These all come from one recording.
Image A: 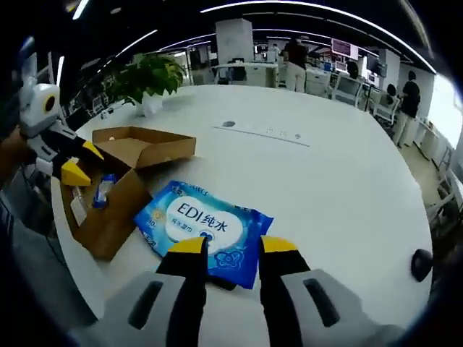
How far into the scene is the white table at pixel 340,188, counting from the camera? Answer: roughly 25.2 centimeters
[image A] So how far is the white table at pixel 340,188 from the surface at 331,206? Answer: roughly 5.7 centimeters
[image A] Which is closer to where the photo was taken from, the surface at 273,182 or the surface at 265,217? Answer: the surface at 265,217
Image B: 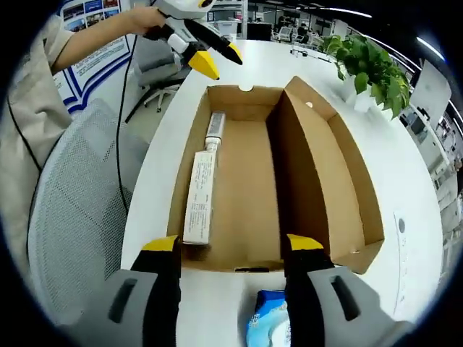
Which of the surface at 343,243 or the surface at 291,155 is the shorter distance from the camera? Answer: the surface at 343,243
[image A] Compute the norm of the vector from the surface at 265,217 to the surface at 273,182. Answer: roughly 10.8 centimeters
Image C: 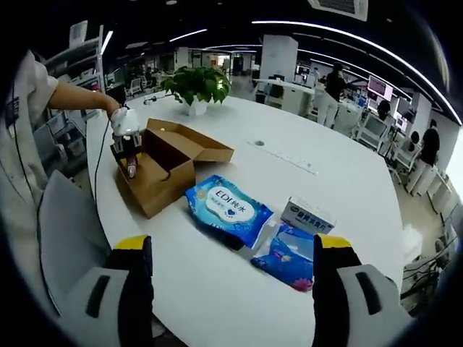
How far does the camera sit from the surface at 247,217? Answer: roughly 29.1 centimeters
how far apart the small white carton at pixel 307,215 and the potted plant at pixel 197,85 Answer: roughly 73.5 centimeters
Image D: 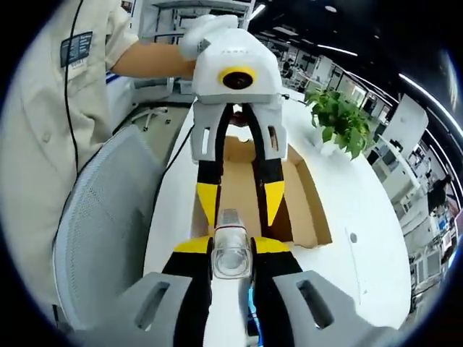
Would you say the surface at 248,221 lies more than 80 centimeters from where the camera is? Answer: no
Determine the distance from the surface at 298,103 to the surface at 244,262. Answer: roughly 135.0 centimeters
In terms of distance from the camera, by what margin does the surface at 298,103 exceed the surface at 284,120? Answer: roughly 33.8 centimeters
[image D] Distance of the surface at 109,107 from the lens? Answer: roughly 126.5 centimeters
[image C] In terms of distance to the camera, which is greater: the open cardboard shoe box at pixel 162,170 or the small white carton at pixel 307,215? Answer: the open cardboard shoe box
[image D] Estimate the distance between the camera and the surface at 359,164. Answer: roughly 68.9 centimeters
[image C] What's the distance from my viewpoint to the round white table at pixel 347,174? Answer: roughly 47.1 centimeters
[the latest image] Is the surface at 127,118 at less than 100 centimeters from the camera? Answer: no
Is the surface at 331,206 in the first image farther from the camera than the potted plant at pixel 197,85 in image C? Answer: no
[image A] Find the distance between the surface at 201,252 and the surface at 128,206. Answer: roughly 18.8 centimeters
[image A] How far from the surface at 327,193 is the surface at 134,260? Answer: roughly 35.8 centimeters
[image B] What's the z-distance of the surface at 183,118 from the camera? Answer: roughly 34.3 centimeters
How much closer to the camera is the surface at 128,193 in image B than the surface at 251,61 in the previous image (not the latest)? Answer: 461.0 centimeters
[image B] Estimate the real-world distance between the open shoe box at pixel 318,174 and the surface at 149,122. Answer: roughly 183.8 centimeters
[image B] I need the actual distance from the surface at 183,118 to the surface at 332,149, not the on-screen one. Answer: roughly 33.0 centimeters
